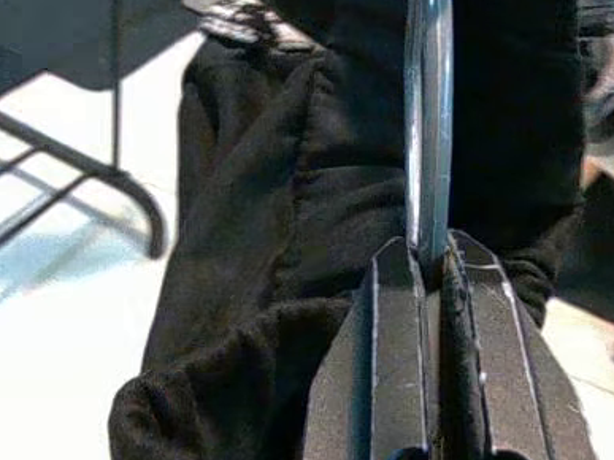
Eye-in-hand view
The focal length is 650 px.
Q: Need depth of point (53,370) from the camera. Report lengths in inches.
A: 38.3
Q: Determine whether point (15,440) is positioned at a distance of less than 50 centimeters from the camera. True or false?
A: false
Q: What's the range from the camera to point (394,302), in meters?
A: 0.084
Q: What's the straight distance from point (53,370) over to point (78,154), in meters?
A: 0.330
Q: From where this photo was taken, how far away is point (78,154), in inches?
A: 41.9
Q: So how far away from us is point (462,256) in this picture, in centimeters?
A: 9.0
